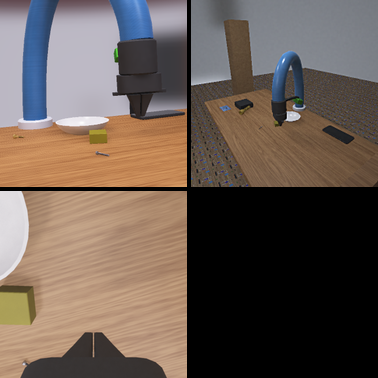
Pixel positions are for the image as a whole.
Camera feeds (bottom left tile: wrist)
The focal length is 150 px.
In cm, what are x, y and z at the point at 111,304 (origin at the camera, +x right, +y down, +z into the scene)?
(2.1, 2.3, 17.7)

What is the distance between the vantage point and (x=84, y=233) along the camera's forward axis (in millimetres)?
149

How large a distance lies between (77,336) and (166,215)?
167 mm

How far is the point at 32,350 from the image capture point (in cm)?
19.9

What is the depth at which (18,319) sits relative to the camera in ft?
0.523

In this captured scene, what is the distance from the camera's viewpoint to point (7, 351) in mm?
198

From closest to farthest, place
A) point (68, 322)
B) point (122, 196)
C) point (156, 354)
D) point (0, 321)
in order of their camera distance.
point (122, 196) < point (0, 321) < point (68, 322) < point (156, 354)

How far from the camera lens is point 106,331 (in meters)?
0.191

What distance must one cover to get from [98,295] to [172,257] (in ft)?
0.291

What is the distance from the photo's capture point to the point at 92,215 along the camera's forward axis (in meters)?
0.143

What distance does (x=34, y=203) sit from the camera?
138 millimetres

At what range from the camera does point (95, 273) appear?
0.164 meters

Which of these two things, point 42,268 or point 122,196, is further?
point 42,268

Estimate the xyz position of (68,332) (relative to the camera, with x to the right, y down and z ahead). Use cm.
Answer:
(-3.1, 6.0, 19.0)

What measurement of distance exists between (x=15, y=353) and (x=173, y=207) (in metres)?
0.249

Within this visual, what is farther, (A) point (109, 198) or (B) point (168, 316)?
(B) point (168, 316)

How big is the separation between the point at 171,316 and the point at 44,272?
159 mm

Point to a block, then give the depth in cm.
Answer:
(17, 305), 15.3 cm
